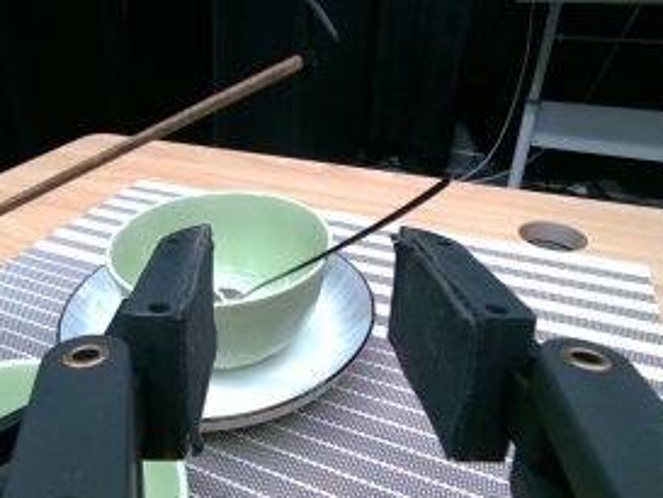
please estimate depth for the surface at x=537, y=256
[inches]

~16.4 inches

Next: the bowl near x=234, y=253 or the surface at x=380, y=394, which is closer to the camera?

the surface at x=380, y=394

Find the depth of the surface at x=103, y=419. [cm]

~5.4 centimetres

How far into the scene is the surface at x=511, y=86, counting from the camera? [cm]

~195.7 centimetres

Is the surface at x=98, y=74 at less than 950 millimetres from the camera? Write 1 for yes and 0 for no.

0

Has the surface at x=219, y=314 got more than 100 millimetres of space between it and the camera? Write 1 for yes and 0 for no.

1

